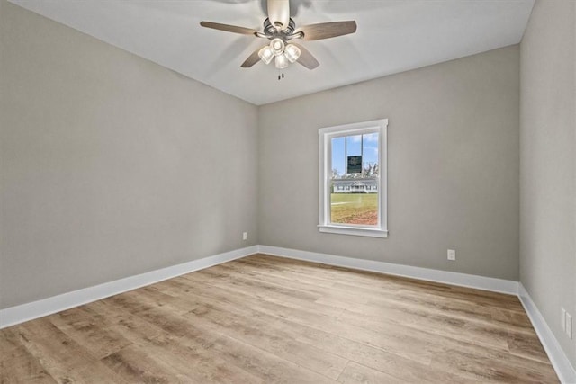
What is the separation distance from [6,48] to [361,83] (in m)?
3.91

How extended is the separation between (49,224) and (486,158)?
467 centimetres

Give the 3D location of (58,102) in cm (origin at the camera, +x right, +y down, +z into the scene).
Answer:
(-225, -89, 257)

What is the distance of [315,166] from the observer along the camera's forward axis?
4406mm

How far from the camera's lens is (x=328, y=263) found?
421 cm

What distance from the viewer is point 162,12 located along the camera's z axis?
2.41 meters

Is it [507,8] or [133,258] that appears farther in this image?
[133,258]

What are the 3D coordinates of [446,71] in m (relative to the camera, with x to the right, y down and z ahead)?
(1.99, -1.51, 3.28)

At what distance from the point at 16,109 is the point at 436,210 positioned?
4534 mm

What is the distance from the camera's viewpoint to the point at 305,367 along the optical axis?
1.72m

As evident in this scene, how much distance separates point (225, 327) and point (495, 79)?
3.88 m

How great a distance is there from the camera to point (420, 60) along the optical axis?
10.7 feet

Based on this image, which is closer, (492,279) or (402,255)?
(492,279)

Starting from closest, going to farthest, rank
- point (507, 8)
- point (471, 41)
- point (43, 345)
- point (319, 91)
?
1. point (43, 345)
2. point (507, 8)
3. point (471, 41)
4. point (319, 91)

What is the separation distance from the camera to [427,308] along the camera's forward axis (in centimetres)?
257

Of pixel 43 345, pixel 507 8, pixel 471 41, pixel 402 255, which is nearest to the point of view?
pixel 43 345

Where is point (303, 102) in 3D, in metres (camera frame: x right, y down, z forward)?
(0.27, -1.55, 4.49)

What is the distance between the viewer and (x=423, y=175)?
3430mm

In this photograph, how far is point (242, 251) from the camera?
15.3ft

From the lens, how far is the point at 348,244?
4.04 meters

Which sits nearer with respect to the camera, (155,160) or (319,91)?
(155,160)

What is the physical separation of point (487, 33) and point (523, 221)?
6.53 ft

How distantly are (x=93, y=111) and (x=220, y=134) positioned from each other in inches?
69.8
